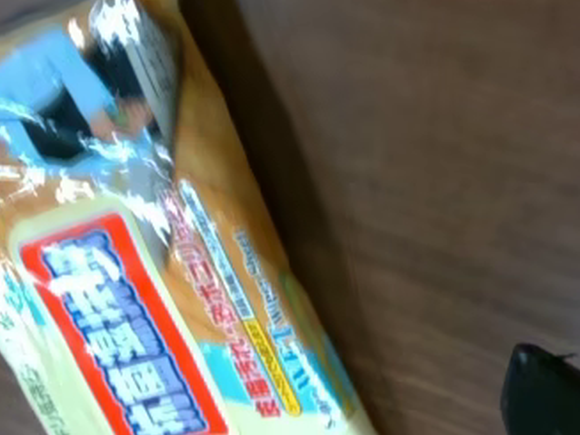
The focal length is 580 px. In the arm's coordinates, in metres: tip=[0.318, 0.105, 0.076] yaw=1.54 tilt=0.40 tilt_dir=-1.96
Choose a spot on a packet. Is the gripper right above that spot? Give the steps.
Packet: at (61, 144)
Spot straight below the gripper: (339, 195)
Offset right in the image ≈ -0.077 m
Offset up in the image ≈ 0.015 m
Image right, in the arm's axes = (cos(yaw), sin(yaw)) = (cos(1.54), sin(1.54)) = (0.031, 1.000)
Image up, in the arm's axes = (-sin(yaw), cos(yaw)) = (-1.000, 0.031)
Move = offset right × image right + offset up × image up = -0.077 × (0.031, 1.000) + 0.015 × (-1.000, 0.031) = (-0.017, -0.077) m
New position = tip + move = (0.318, 0.105) + (-0.017, -0.077) = (0.301, 0.028) m
Distance to move = √((-0.017)² + (-0.077)²) = 0.079 m
Lined up (within 0.02 m)? 0.079 ≥ 0.02, so no
